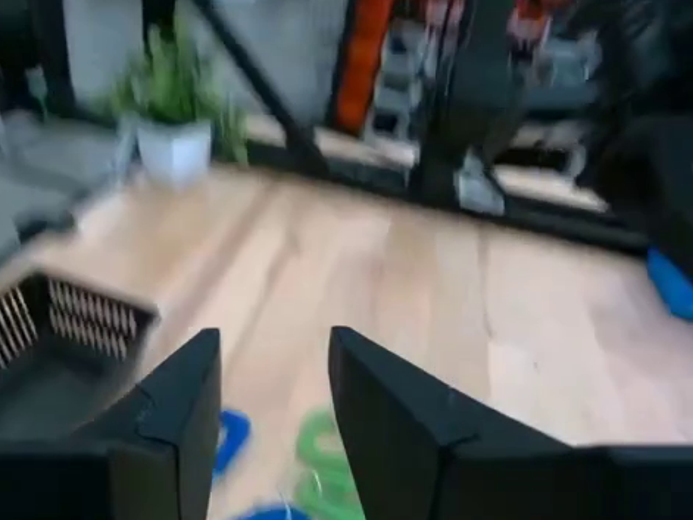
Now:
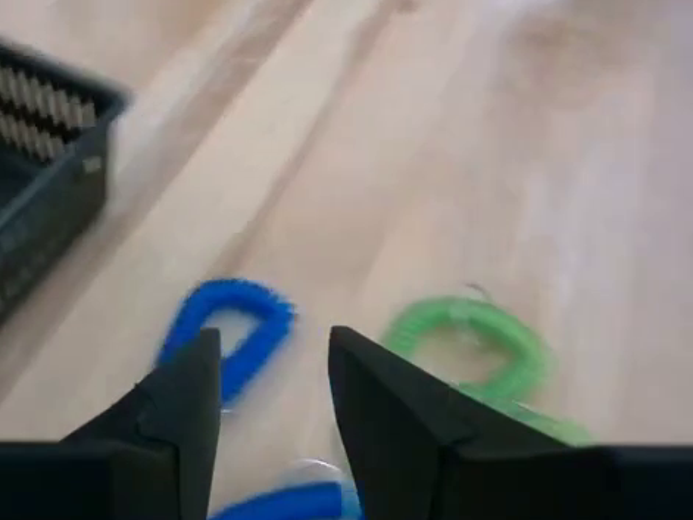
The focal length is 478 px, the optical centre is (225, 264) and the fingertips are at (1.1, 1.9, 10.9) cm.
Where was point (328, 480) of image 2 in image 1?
[284, 508]
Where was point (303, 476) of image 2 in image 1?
[270, 508]
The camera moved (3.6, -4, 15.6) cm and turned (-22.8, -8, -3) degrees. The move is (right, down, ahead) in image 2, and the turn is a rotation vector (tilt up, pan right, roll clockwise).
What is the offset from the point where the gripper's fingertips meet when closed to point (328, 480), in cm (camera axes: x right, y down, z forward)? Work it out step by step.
Match in image 1: (284, 508)
Lens distortion: small
With the camera's turn undone = (284, 508) rotated by (22.8, 8, 3) degrees = (337, 306)
Parallax in y = 306 - 480 = -174 px
Pixels from centre = 306 - 264 = 42 px
Depth = (focal length * move down - pixels from centre * move ahead) / parallax = (478 * (-4) - 42 * 15.6) / (-174) = (-1912 - 655.2) / (-174) = -2567.2 / (-174) = 14.8 cm
Right of the camera = (x - centre x) * depth / focal length = (328 - 225) * 14.8 / 478 = 3.2 cm
Down from the camera = (y - centre y) * depth / focal length = (480 - 264) * 14.8 / 478 = 6.7 cm
From the fingertips = (right, down, depth) - fingertips = (3.2, 6.7, 14.8) - (1.1, 1.9, 10.9) = (2.1, 4.8, 3.9) cm
Between the fingers? no
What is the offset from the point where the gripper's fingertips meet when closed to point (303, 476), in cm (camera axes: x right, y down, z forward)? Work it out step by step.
Match in image 1: (270, 508)
Lens distortion: small
With the camera's turn undone = (270, 508) rotated by (22.8, 8, 3) degrees = (324, 305)
Parallax in y = 305 - 476 = -171 px
Pixels from centre = 305 - 264 = 41 px
Depth = (focal length * move down - pixels from centre * move ahead) / parallax = (478 * (-4) - 41 * 15.6) / (-171) = (-1912 - 639.6) / (-171) = -2551.6 / (-171) = 14.9 cm
Right of the camera = (x - centre x) * depth / focal length = (303 - 225) * 14.9 / 478 = 2.4 cm
Down from the camera = (y - centre y) * depth / focal length = (476 - 264) * 14.9 / 478 = 6.6 cm
From the fingertips = (right, down, depth) - fingertips = (2.4, 6.6, 14.9) - (1.1, 1.9, 10.9) = (1.3, 4.7, 4.0) cm
Between the fingers? no
